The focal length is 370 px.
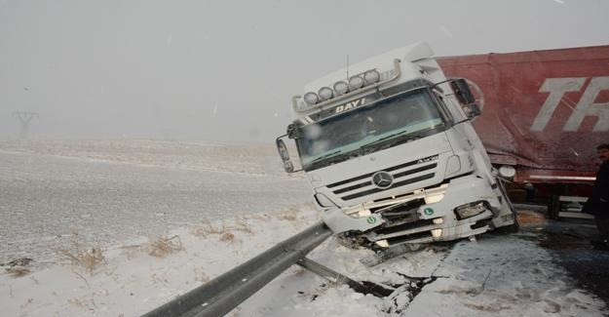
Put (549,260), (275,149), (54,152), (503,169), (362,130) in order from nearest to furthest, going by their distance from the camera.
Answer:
(549,260), (362,130), (503,169), (54,152), (275,149)

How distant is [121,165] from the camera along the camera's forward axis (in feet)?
71.3

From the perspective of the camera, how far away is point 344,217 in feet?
16.5

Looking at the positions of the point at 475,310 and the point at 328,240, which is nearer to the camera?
the point at 475,310

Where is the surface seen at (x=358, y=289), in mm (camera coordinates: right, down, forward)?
(545, 1328, 3760)

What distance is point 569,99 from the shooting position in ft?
22.1

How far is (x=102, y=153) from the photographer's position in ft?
97.9

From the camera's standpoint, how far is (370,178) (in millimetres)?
4914

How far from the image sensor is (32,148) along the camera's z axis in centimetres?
3088

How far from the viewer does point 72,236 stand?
621 cm

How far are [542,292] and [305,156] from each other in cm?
335

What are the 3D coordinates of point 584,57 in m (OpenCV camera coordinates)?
(4.98, -1.81, 6.59)

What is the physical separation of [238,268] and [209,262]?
6.17 feet

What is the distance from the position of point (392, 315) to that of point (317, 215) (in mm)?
5736

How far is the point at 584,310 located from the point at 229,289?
9.42 ft

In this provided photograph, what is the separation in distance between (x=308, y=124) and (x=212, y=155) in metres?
30.3

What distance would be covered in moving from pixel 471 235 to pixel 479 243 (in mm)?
690

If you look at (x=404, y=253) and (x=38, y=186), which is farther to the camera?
(x=38, y=186)

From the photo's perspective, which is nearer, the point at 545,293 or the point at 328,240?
the point at 545,293

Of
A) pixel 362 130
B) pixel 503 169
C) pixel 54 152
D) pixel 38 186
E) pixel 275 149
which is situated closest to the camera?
pixel 362 130

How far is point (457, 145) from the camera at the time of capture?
4832 mm

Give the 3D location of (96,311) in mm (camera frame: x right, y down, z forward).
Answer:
(-1932, 1424, 3441)

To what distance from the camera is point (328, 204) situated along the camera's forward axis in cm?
530
